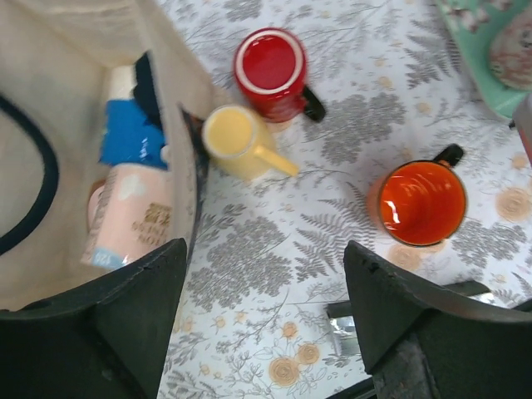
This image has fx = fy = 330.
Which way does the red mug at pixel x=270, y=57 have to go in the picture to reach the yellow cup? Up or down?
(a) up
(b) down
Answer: b
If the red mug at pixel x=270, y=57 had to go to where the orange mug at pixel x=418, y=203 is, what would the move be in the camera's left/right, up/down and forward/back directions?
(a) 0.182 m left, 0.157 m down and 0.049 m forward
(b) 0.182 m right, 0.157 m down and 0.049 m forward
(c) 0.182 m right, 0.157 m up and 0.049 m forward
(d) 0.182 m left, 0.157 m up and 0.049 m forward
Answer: b
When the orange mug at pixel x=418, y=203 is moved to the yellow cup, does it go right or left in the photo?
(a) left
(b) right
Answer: a
